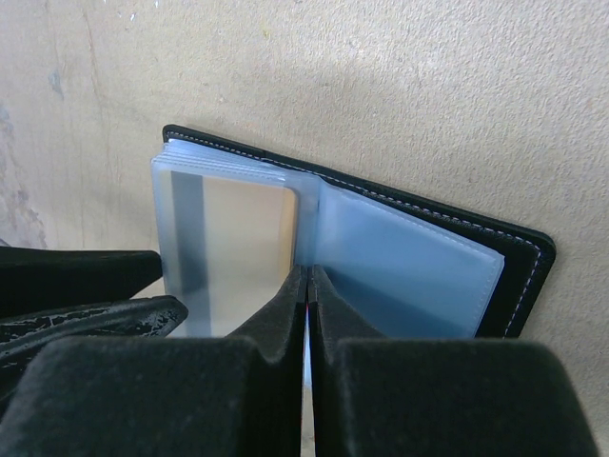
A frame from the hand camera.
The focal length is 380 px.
What is the Euclidean distance between point (365,62) and point (157,118) in cm?

12 cm

Kindly provide the distance between point (338,167) and point (122,315). (in cm)

9 cm

Distance of point (365,62) from the lens in cm?

11 cm

Point (432,202) and point (157,118): which of them is farther from the lens?

point (157,118)

In terms of distance to the camera, which is greater: point (122,315) or point (197,342)?

point (122,315)

Tell me if point (544,34) is farther away than point (338,167).

no

